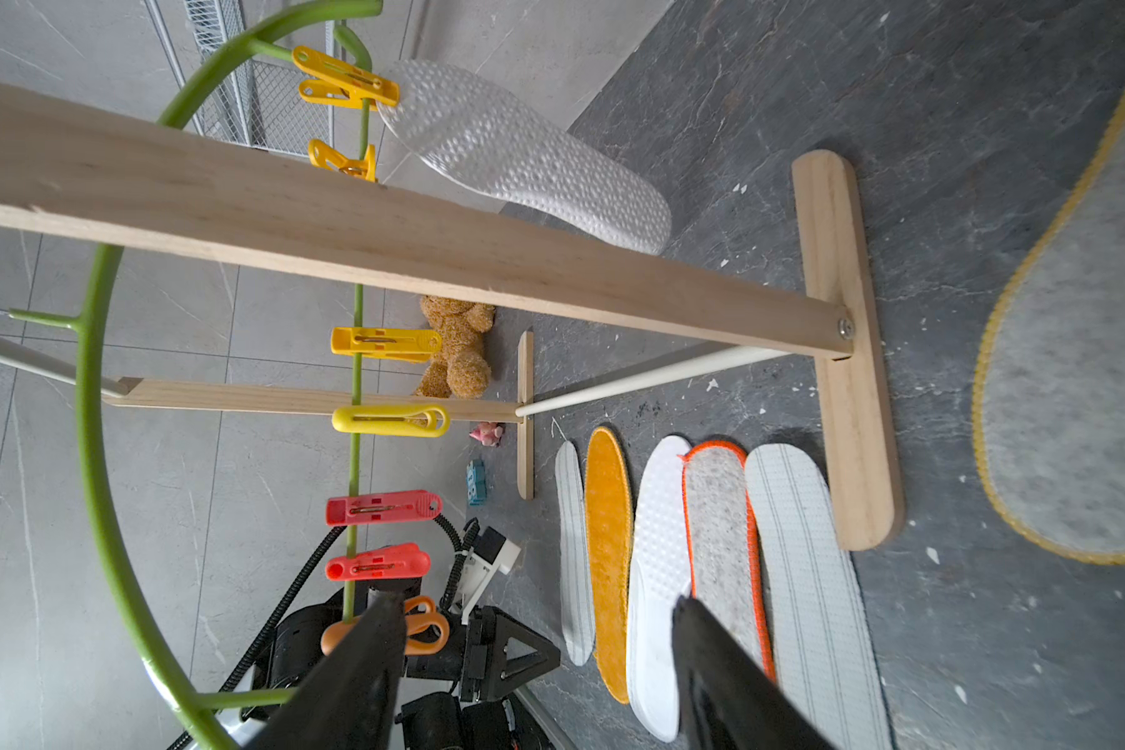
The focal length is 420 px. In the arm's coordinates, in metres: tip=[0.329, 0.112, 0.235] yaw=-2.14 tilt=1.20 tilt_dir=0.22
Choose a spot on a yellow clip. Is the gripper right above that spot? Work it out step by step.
Yellow clip: at (404, 420)
Going straight down, the gripper lands at: (962, 557)
Gap right in the image ≈ -0.140 m
Gap up in the image ≈ 0.060 m
Image right, in the arm's axes = (cos(yaw), sin(yaw)) = (cos(-2.14), sin(-2.14)) = (-0.539, -0.842)
Image up, in the arm's axes = (-sin(yaw), cos(yaw)) = (0.842, -0.539)
Move = gap right × image right + gap up × image up = -0.140 × (-0.539, -0.842) + 0.060 × (0.842, -0.539) = (0.126, 0.086) m
New position = tip + move = (0.329, 0.112) + (0.126, 0.086) = (0.455, 0.198) m
Length of the move = √(0.126² + 0.086²) = 0.153 m
Lined up (within 0.02 m)? 0.153 ≥ 0.02, so no
